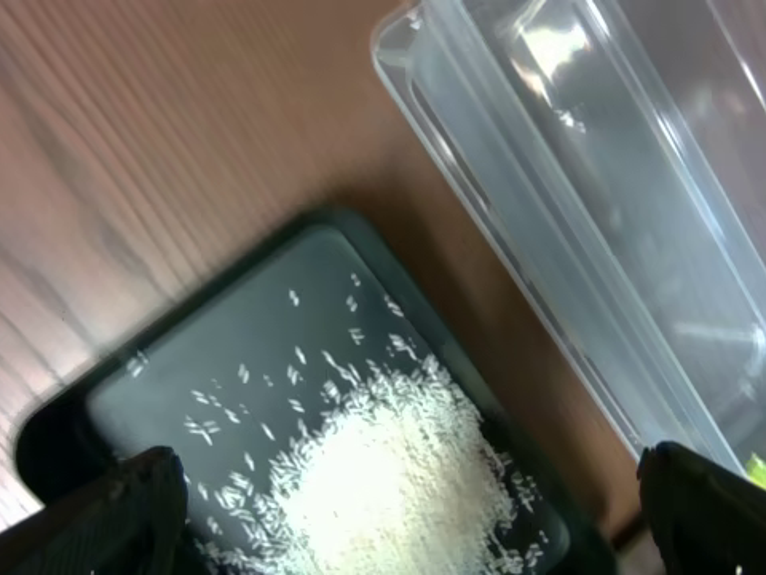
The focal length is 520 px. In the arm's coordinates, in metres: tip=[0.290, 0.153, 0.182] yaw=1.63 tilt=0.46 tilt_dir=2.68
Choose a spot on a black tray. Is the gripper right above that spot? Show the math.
Black tray: pixel (272, 320)
Going straight down, the gripper lands at: (321, 331)
Error right in the image ≈ -0.026 m
Error up in the image ≈ 0.007 m
Image right, in the arm's axes = (cos(yaw), sin(yaw)) = (cos(1.63), sin(1.63)) = (-0.059, 0.998)
Image up, in the arm's axes = (-sin(yaw), cos(yaw)) = (-0.998, -0.059)
Move = error right × image right + error up × image up = -0.026 × (-0.059, 0.998) + 0.007 × (-0.998, -0.059) = (-0.005, -0.026) m
Goal = tip + move = (0.290, 0.153) + (-0.005, -0.026) = (0.285, 0.127) m
Distance to move = √((-0.005)² + (-0.026)²) = 0.026 m
Lined up (within 0.02 m)? 0.026 ≥ 0.02, so no
